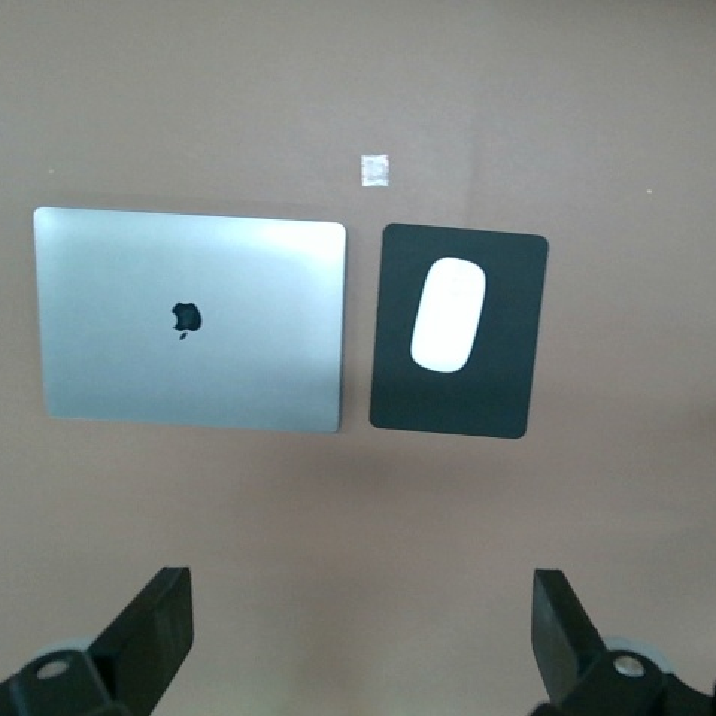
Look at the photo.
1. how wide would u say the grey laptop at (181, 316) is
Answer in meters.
Around 0.210 m, I'd say.
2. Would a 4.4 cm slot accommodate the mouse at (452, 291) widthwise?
no
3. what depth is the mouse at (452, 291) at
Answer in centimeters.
Close to 57.6 cm.
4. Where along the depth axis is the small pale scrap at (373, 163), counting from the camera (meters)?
Somewhere near 0.554 m.
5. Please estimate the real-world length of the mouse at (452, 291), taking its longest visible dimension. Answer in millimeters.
It measures roughly 113 mm.
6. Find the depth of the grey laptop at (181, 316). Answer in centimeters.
Estimated at 57.5 cm.
